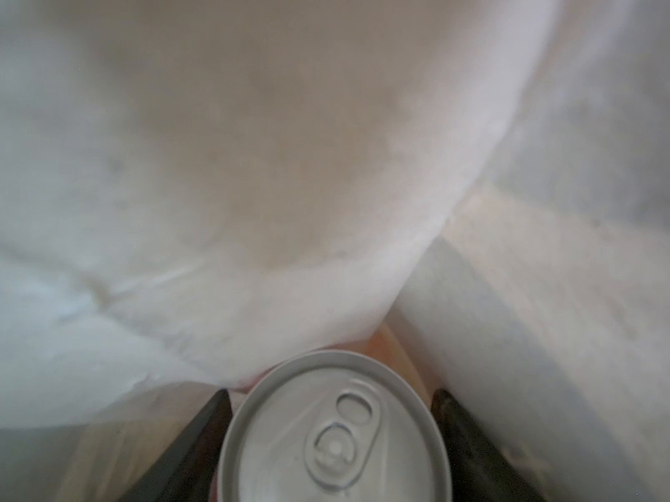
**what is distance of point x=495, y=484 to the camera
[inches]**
The camera is 2.4 in from point x=495, y=484.

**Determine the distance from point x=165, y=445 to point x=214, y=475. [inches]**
Somewhere around 1.2 in.

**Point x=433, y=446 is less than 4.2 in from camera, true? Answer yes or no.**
Yes.

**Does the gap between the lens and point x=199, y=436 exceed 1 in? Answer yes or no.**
Yes.

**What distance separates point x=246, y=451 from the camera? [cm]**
Roughly 7.3 cm.

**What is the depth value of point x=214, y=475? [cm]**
8.1 cm, roughly.

